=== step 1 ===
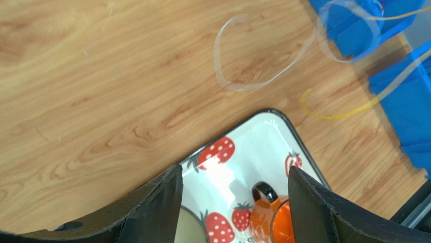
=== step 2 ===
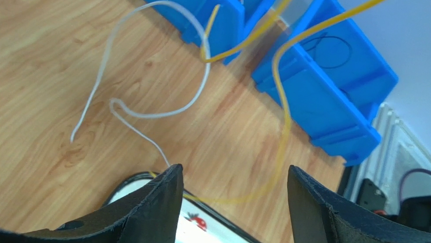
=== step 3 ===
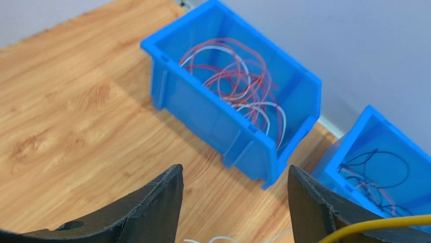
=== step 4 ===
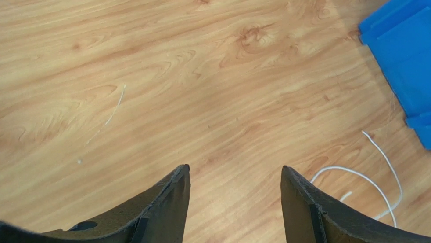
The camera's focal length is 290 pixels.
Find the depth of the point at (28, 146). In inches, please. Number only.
11
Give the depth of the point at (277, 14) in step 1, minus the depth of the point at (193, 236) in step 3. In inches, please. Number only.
6
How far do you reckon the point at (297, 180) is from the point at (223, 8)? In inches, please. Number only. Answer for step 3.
14
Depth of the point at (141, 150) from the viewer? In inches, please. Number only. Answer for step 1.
16
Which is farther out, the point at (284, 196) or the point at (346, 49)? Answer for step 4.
point at (346, 49)
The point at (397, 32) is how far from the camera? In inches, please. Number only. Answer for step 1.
21
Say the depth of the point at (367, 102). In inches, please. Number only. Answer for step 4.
15
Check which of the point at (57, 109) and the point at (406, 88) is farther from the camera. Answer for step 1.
point at (406, 88)
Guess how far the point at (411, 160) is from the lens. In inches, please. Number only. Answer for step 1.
21
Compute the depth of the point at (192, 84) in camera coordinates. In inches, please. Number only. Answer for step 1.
18
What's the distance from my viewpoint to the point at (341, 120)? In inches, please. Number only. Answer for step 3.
22
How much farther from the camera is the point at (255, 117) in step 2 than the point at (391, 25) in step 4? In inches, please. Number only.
3
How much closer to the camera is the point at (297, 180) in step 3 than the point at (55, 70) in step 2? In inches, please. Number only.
8
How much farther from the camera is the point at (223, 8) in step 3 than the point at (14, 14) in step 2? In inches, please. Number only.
4
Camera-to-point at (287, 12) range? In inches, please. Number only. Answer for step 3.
20
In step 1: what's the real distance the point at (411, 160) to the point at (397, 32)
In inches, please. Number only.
10
